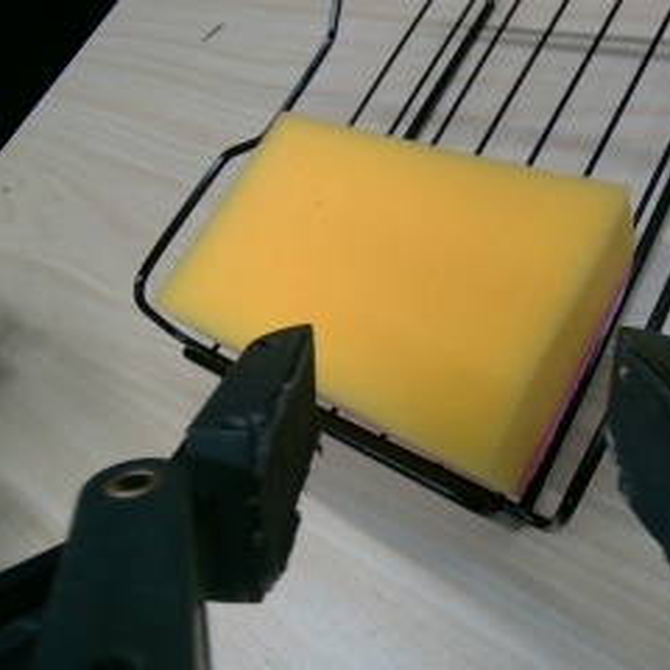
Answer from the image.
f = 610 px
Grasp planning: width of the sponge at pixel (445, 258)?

67 mm

